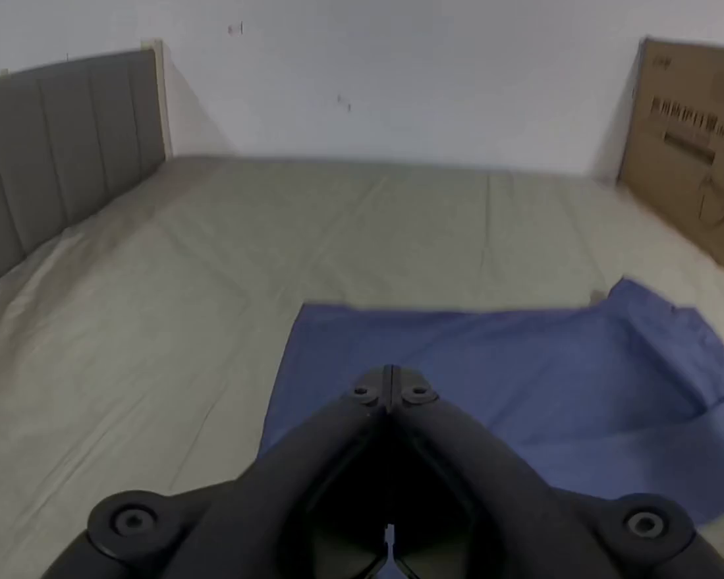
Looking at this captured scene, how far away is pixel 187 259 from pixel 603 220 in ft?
2.928

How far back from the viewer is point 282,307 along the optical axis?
1.690ft

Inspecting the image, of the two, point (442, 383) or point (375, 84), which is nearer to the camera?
point (442, 383)

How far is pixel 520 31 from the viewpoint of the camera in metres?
0.803

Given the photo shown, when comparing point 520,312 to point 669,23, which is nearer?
point 520,312

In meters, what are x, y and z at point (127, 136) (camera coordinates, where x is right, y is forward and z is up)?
(-0.651, 0.833, 0.378)

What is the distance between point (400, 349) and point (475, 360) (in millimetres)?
92

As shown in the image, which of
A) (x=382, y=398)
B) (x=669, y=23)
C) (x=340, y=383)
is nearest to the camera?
(x=382, y=398)

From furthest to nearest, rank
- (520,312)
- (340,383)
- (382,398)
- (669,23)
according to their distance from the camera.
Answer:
(669,23), (520,312), (340,383), (382,398)

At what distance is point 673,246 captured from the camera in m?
0.657

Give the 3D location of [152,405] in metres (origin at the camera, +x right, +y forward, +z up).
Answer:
(-0.230, 0.370, -0.138)

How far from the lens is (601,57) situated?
0.810m

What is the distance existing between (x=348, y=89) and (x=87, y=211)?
2.541 feet

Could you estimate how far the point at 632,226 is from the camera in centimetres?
73.8

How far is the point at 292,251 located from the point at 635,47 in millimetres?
1173

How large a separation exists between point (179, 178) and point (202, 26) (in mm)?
474

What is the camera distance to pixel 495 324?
19.01 inches

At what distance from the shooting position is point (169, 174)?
3.055ft

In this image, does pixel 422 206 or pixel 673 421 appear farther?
pixel 422 206

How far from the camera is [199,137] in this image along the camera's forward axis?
42.05 inches

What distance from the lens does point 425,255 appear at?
632mm

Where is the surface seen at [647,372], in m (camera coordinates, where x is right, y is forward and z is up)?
(0.361, 0.390, -0.129)

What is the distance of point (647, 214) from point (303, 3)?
112.4 cm
